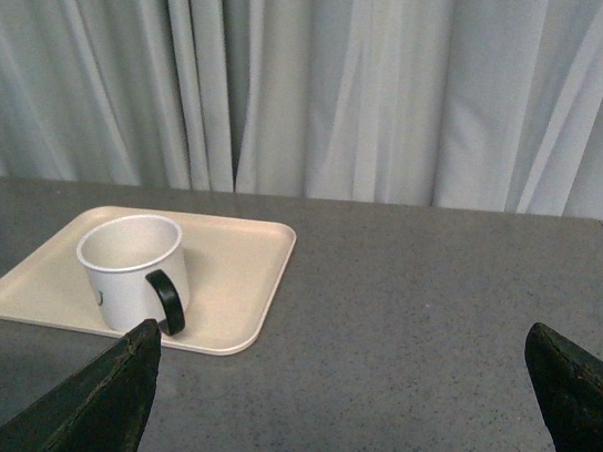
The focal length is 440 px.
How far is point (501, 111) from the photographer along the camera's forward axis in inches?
21.05

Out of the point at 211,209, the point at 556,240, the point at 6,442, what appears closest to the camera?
the point at 6,442

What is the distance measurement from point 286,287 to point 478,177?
1.012ft

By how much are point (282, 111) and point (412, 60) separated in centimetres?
18.6

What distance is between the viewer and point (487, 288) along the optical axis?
48.7 cm

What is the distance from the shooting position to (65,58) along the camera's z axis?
64.1 centimetres

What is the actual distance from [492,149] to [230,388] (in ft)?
1.42

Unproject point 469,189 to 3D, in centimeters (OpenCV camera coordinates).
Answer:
(23.4, -5.0, 61.3)

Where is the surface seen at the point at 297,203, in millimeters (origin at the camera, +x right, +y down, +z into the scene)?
(-6, -34, 673)

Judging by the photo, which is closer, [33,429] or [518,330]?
[33,429]

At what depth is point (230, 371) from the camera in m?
0.39

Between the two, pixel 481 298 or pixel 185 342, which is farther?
pixel 481 298

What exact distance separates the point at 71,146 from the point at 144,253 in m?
0.37

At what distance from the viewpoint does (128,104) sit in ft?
2.20

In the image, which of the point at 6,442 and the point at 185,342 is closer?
the point at 6,442

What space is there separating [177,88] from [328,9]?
24.1 centimetres

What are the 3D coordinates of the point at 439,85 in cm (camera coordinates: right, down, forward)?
(17.8, -18.1, 56.9)

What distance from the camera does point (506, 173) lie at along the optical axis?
1.911 ft

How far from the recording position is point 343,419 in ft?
1.14

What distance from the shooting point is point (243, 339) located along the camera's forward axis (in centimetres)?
42.4

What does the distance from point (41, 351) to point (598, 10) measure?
0.65 meters

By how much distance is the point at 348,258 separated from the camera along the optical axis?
1.781 feet

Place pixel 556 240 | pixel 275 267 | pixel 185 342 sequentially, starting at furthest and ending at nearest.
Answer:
pixel 556 240 → pixel 275 267 → pixel 185 342
